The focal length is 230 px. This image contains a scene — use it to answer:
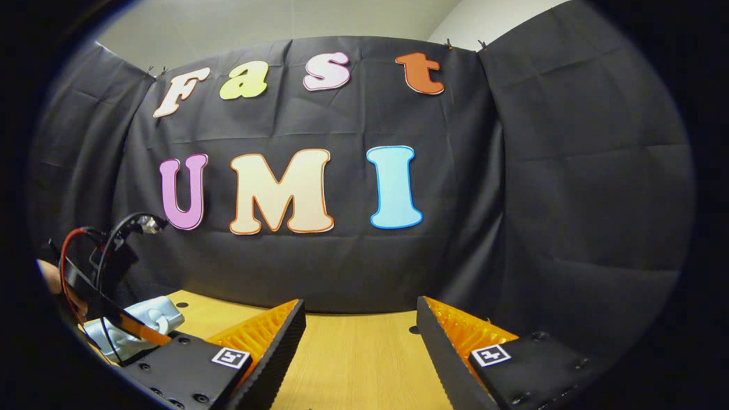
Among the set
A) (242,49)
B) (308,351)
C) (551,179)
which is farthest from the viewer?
(242,49)

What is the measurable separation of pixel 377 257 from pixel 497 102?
883 mm

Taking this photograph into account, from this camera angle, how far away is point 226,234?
653mm

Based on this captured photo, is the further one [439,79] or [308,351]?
[439,79]

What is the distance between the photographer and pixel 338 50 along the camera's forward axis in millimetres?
746

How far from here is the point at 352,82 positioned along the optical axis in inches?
29.10

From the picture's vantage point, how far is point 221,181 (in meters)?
0.659

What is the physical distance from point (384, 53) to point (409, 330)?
3.944 feet

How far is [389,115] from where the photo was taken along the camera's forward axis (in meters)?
0.741

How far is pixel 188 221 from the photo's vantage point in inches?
24.66

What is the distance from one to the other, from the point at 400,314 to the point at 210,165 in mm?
911

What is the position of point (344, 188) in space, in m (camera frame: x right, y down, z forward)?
(-0.063, -0.058, 0.710)

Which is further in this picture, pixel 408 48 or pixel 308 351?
pixel 408 48

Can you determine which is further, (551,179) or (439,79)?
(439,79)

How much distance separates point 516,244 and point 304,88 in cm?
104.9

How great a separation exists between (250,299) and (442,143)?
945 mm

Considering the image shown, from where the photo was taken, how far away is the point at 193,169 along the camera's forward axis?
2.084ft

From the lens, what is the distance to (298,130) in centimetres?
70.6

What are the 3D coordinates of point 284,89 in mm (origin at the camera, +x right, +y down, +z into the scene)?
(-310, -505, 715)

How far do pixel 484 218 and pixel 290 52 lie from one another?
113.2 cm

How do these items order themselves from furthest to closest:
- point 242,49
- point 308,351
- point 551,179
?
1. point 242,49
2. point 551,179
3. point 308,351

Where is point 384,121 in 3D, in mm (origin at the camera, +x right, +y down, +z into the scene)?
(70, -334, 738)

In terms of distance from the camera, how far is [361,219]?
2.316 feet
